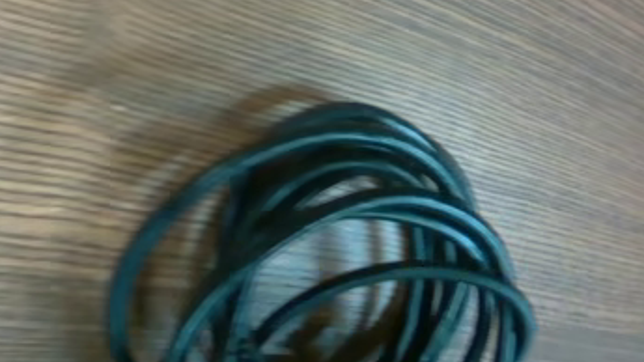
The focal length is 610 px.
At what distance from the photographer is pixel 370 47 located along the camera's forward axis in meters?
0.210

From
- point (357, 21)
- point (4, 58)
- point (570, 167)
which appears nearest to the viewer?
point (4, 58)

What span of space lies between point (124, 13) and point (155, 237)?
63mm

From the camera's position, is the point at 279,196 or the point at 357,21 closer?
the point at 279,196

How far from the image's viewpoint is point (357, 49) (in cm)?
20.7

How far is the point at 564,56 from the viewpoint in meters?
0.266

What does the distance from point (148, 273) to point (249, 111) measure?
5.9 cm

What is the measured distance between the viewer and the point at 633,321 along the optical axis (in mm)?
340

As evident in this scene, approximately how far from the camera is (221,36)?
0.584 ft

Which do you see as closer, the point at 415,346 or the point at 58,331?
the point at 58,331

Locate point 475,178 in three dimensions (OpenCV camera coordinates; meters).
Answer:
(0.059, -0.001, 0.251)

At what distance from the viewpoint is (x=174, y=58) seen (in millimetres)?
171

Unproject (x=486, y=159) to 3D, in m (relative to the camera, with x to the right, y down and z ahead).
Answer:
(0.064, -0.008, 0.252)

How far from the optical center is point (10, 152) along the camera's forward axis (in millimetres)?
150

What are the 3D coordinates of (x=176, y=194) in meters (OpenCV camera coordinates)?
(-0.044, 0.004, 0.176)

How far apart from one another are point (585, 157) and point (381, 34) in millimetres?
129

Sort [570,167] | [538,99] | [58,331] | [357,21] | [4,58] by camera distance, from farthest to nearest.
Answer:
1. [570,167]
2. [538,99]
3. [357,21]
4. [58,331]
5. [4,58]

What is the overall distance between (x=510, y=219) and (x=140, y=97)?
0.169 metres

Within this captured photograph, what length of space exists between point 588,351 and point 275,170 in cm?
22.1

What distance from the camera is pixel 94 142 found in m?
0.162

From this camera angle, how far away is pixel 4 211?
0.152 meters

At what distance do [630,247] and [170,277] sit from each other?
0.793 feet

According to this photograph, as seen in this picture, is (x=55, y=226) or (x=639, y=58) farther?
(x=639, y=58)
